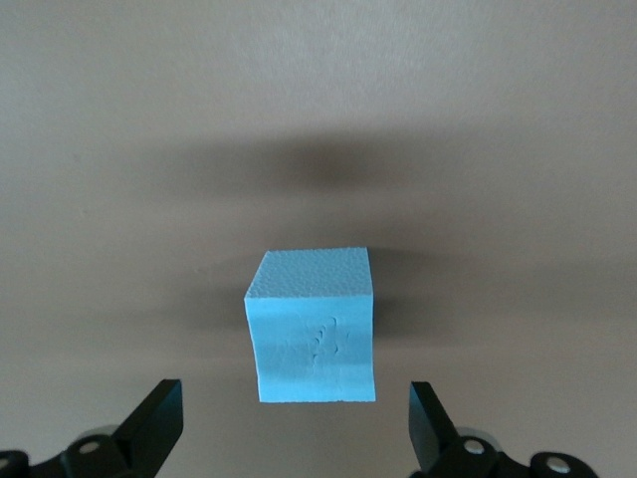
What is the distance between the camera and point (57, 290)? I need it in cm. 24
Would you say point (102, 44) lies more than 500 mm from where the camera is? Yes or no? no
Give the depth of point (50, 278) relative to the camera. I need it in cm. 24
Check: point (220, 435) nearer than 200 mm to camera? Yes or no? no
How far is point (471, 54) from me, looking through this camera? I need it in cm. 18
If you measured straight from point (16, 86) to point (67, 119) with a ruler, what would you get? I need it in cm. 3
